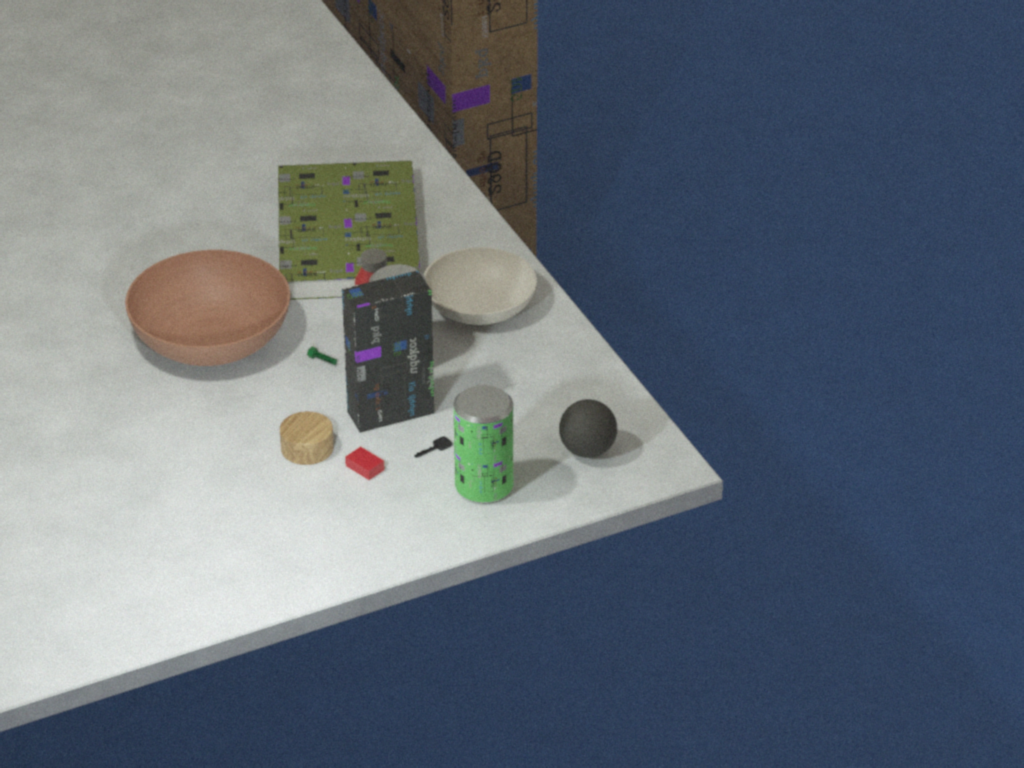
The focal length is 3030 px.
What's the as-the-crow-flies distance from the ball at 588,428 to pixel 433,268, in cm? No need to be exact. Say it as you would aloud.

thirty-eight centimetres

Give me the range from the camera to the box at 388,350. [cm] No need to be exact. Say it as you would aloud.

three hundred forty-one centimetres

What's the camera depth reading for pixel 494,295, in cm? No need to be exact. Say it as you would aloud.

three hundred sixty-seven centimetres

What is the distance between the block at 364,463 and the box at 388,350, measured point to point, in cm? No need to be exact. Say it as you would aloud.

thirteen centimetres

